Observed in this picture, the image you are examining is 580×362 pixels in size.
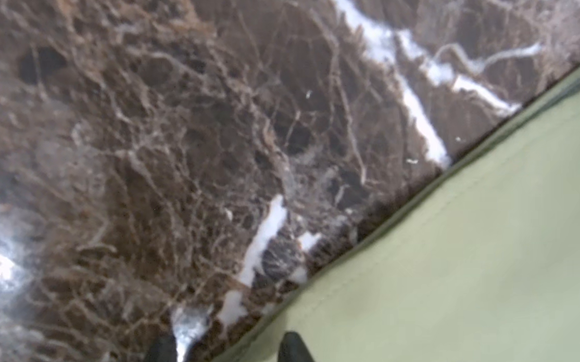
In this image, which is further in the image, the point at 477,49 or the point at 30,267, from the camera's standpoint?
the point at 477,49

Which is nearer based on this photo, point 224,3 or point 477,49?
point 224,3

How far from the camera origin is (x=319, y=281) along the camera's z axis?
11.3 cm

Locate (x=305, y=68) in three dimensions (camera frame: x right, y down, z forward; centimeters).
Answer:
(0.4, -2.9, 9.7)

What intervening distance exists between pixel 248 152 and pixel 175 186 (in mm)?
22

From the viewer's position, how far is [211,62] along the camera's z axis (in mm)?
84

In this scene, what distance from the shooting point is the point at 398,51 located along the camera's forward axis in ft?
0.36

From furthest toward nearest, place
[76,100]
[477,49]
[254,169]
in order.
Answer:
[477,49] → [254,169] → [76,100]

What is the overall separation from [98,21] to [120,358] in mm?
81

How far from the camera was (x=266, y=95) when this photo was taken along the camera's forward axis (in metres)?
0.09

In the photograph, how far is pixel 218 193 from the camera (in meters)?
0.09

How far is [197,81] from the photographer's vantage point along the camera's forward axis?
3.30 inches

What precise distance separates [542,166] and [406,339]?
0.08 meters

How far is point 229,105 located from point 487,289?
0.12 m

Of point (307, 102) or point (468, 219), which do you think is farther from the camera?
point (468, 219)

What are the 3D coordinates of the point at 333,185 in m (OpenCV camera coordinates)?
(0.012, 0.001, 0.109)

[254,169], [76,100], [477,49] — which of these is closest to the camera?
[76,100]

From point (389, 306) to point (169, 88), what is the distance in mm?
98

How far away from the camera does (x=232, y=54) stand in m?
0.09

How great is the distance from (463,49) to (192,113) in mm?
88

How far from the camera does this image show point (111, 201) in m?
0.08

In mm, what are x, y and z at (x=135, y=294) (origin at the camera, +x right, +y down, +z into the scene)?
(-41, 28, 89)

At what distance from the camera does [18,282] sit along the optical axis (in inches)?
2.95
